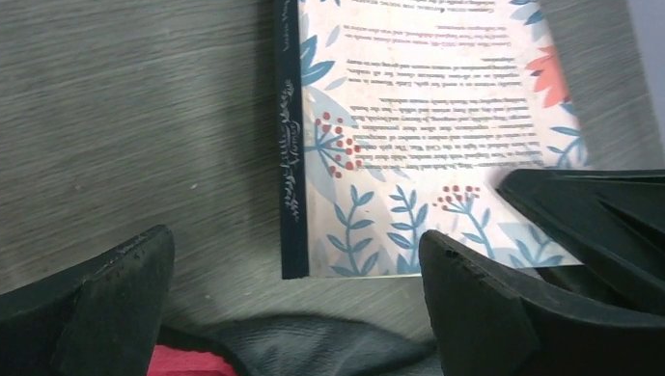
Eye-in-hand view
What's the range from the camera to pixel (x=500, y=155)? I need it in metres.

0.193 metres.

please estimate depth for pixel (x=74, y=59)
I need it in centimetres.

Somewhere near 18.6 centimetres.

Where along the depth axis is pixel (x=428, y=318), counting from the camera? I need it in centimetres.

Estimated at 27.7 centimetres.

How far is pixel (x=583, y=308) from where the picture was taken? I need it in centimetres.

About 7.7 centimetres from the camera.

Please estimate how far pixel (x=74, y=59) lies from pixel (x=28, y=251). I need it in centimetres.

Best guess: 9.1 centimetres.

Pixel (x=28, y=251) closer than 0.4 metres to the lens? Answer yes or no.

Yes

